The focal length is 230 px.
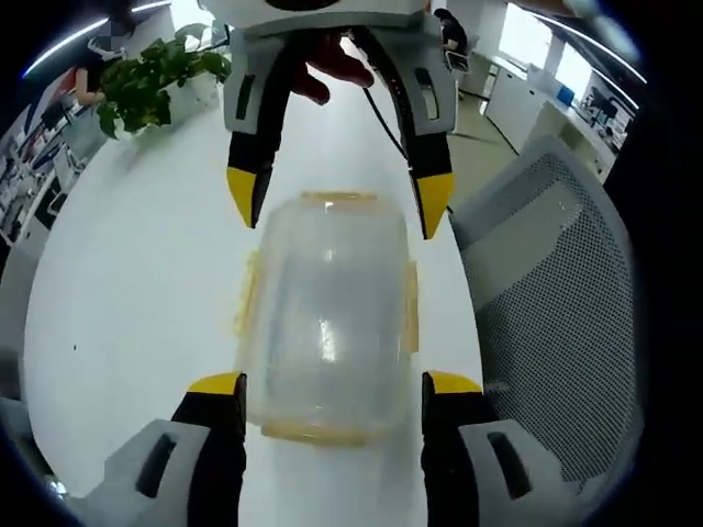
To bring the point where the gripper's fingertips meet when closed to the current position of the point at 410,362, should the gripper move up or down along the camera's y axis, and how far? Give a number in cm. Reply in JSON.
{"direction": "down", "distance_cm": 4.0}

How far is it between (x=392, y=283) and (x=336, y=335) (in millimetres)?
76

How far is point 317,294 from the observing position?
22.5 cm

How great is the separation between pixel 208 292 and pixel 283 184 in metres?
0.17

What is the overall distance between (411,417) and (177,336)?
0.25 meters

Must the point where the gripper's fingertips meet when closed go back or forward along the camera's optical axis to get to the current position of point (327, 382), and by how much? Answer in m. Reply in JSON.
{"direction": "forward", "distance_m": 0.064}

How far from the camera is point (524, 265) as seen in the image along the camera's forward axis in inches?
7.43

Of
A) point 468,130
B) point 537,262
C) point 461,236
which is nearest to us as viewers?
point 537,262

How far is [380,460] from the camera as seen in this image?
0.15 m

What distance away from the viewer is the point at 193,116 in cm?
42.6

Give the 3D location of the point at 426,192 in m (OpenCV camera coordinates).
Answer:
(0.044, -0.038, 0.113)

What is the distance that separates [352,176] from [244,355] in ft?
0.83

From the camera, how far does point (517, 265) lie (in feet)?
0.65

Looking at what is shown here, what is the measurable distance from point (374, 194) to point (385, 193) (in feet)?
0.05

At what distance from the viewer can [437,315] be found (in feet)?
0.71

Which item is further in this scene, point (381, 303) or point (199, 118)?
point (199, 118)

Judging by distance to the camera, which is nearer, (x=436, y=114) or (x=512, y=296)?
(x=436, y=114)

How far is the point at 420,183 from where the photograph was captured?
4.35 inches

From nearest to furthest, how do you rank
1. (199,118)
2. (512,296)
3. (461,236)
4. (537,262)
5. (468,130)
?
(537,262), (512,296), (461,236), (199,118), (468,130)

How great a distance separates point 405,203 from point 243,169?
0.696ft

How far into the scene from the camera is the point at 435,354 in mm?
200

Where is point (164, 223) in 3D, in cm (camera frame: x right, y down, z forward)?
(-26.7, -6.3, 26.6)

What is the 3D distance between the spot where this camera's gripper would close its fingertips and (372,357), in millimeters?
87

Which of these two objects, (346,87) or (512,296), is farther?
(346,87)

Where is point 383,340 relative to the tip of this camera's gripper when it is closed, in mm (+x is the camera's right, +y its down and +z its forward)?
(40, 19, 82)

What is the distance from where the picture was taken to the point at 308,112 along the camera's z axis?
15.20 inches

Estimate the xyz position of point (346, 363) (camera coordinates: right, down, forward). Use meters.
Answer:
(0.002, 0.088, 0.196)
